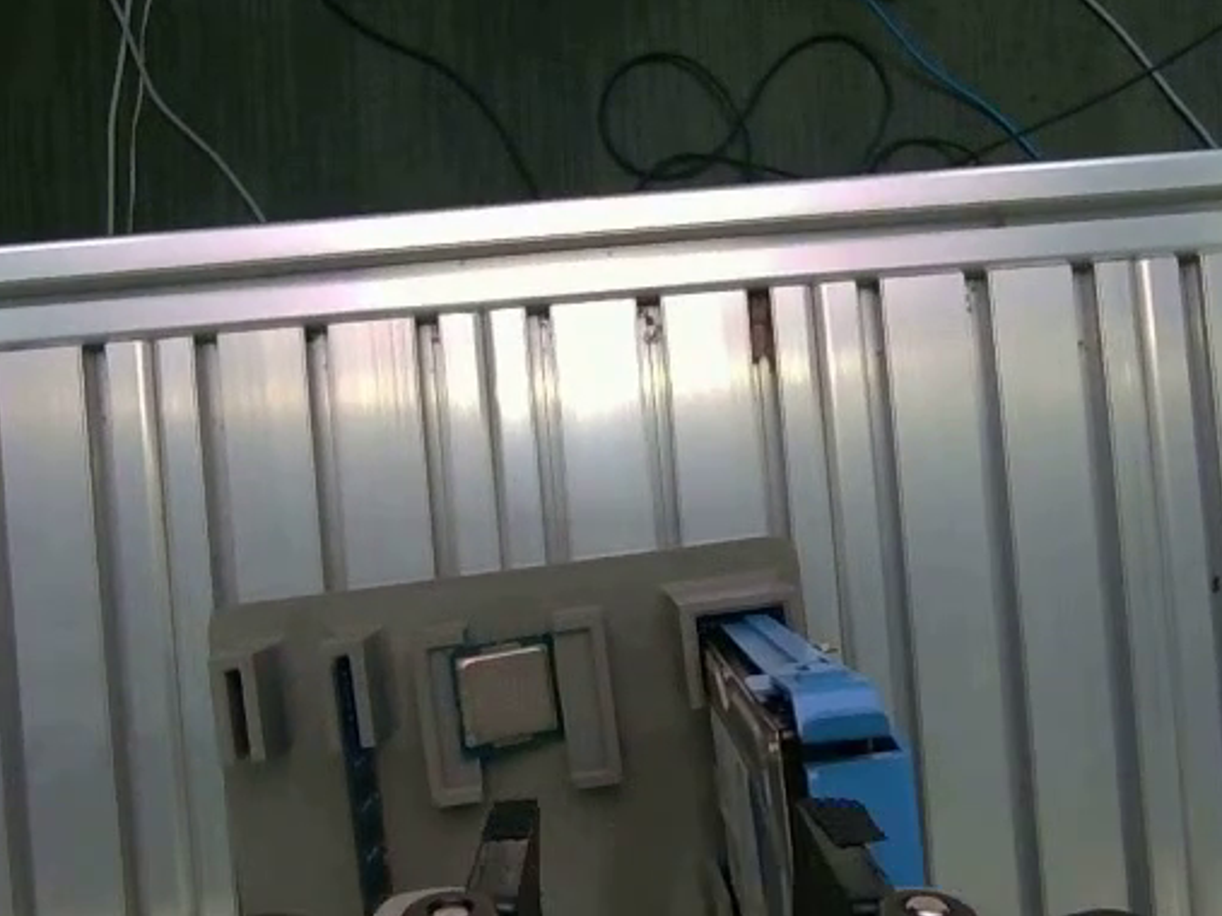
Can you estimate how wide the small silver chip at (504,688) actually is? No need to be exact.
3 cm, roughly.

